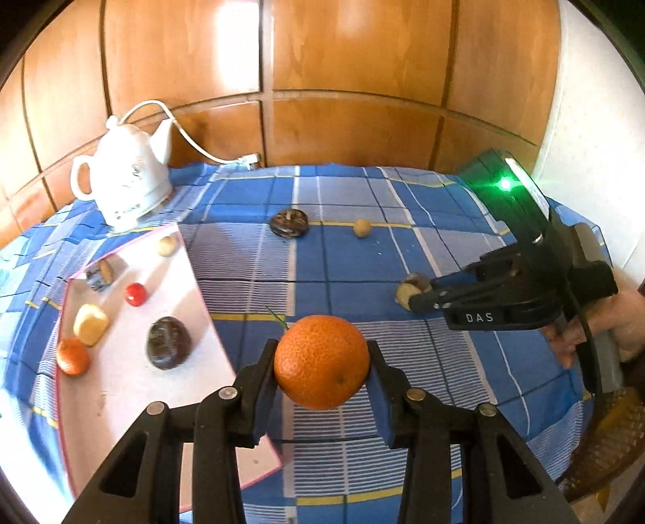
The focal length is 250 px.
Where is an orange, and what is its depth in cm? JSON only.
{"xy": [321, 364], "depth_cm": 9.0}
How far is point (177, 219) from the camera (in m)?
0.326
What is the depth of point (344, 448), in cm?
14.4
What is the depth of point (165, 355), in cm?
16.0
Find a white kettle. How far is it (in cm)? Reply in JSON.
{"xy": [128, 164], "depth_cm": 26.8}
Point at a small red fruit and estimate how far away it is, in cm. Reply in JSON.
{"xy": [135, 292], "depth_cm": 20.5}
